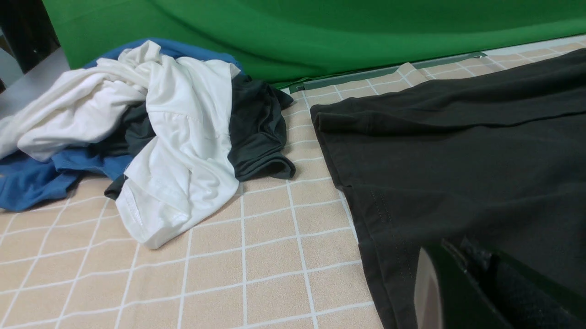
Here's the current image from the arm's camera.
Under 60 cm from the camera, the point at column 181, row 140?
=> yep
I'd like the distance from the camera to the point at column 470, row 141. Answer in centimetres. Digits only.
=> 42.9
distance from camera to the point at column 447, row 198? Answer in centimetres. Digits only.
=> 34.6
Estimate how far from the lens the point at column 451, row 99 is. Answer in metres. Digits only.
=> 0.493
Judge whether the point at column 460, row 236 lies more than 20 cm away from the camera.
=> yep
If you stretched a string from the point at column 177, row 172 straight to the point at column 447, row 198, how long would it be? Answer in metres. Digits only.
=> 0.262
